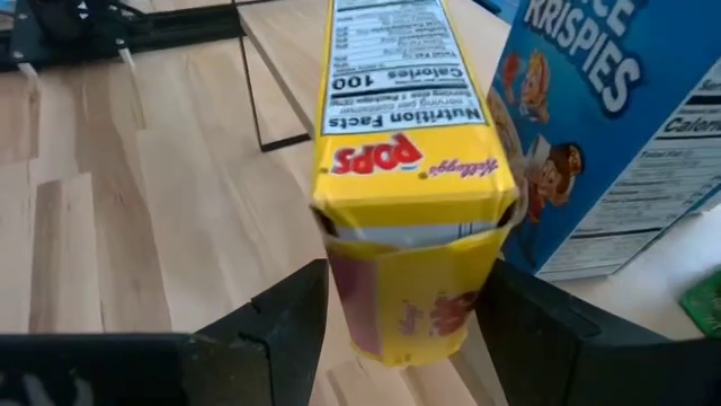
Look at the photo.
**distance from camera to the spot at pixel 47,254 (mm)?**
Around 295 millimetres.

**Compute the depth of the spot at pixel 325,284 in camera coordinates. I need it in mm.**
Maybe 93 millimetres.

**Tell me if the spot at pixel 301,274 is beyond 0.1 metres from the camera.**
Nope

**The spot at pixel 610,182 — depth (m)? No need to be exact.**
Close to 0.10 metres.

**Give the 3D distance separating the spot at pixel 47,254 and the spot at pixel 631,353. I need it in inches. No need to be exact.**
Straight line: 15 inches.

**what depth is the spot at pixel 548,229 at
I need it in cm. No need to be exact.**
12 centimetres, roughly.

